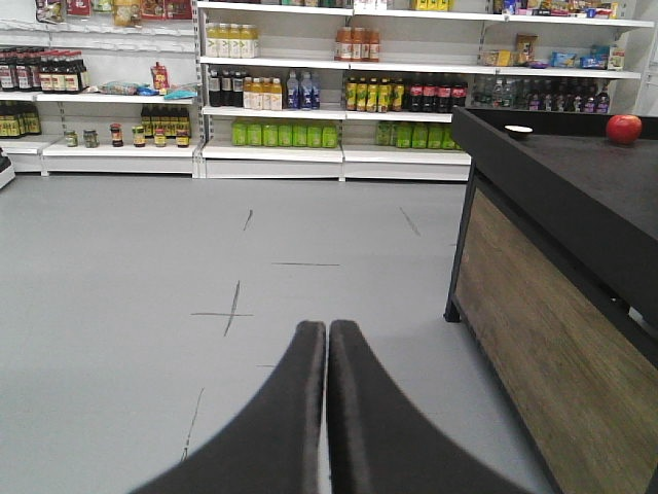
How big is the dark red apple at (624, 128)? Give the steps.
True size: about 7.5 cm
Edge pixels: (624, 115), (624, 143)
Apparent size = 143 - 115 = 28 px
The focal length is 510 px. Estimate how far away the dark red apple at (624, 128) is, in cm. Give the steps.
Depth = focal length * true size / apparent size = 510 * 7.5 / 28 = 136.6 cm
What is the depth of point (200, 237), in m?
2.501
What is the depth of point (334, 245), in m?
2.499
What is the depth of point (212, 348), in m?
1.691
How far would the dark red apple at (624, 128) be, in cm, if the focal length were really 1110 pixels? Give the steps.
Depth = focal length * true size / apparent size = 1110 * 7.5 / 28 = 297.3 cm
